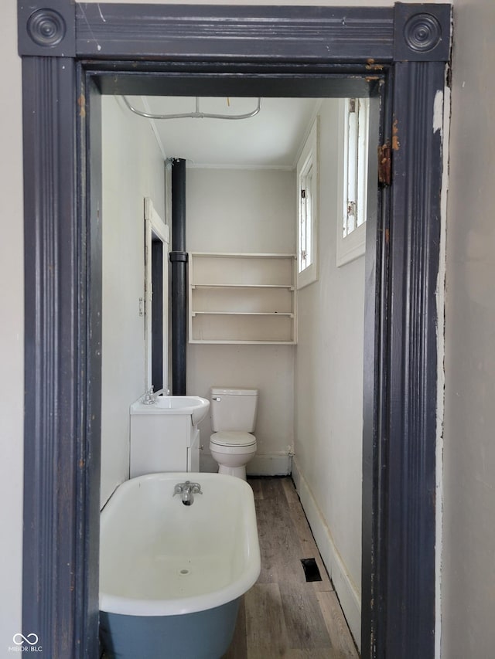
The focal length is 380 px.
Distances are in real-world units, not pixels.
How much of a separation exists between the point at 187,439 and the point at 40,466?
4.66 feet

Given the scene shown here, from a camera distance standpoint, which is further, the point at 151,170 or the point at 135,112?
the point at 151,170

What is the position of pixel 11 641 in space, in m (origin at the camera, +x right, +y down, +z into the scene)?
(-0.52, 0.69, 0.84)

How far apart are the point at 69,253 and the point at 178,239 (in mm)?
2573

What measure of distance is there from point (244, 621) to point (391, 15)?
89.5 inches

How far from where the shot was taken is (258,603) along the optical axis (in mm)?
1880

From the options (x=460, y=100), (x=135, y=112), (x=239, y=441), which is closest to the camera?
(x=460, y=100)

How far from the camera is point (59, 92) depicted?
0.84 m

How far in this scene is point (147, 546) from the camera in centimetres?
197

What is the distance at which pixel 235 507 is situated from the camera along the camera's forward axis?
198cm

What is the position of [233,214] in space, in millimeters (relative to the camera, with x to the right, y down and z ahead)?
(-126, -1070, 3527)

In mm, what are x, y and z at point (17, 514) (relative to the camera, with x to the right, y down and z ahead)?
(-515, 414, 850)

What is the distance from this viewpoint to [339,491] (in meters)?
1.92

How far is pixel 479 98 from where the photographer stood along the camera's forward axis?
0.74 metres

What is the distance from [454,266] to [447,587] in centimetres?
70

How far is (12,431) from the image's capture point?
0.85 m

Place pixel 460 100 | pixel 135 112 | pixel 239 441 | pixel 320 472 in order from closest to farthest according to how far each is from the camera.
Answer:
pixel 460 100 → pixel 135 112 → pixel 320 472 → pixel 239 441

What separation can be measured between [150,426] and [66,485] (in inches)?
53.4

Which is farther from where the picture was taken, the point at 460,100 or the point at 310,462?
the point at 310,462

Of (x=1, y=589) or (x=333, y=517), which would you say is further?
(x=333, y=517)

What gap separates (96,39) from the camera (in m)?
0.83

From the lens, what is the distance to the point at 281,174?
353 centimetres

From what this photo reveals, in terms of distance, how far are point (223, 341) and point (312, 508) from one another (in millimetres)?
1490
